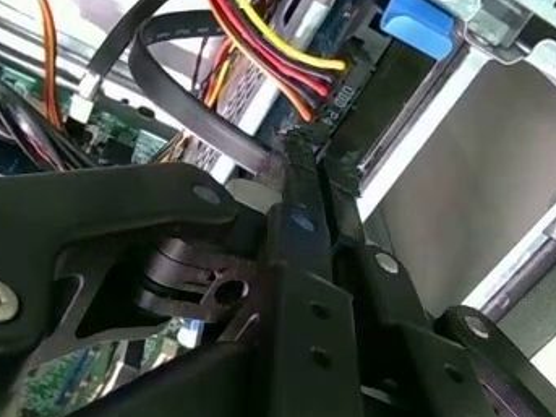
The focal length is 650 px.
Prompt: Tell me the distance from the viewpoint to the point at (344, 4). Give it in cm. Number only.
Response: 16.0

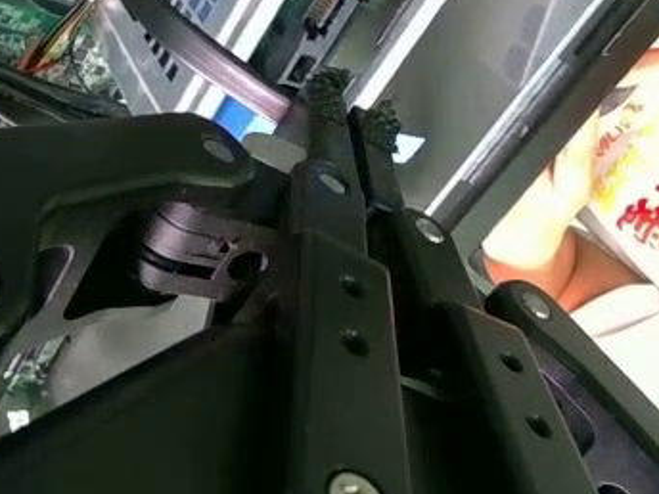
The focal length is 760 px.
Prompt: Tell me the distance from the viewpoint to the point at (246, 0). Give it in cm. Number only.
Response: 18.2

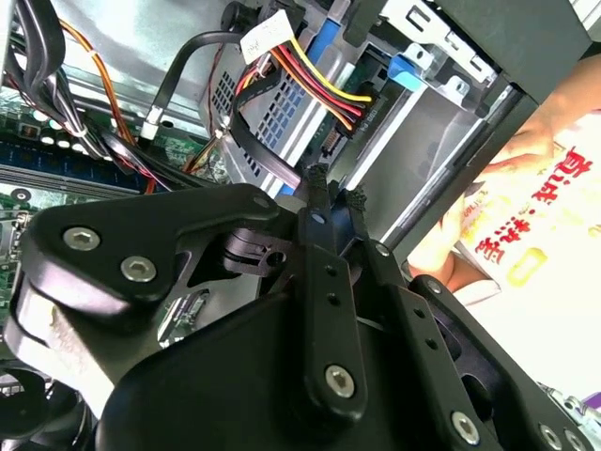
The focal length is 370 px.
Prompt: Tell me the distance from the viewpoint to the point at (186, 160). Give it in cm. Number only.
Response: 30.6

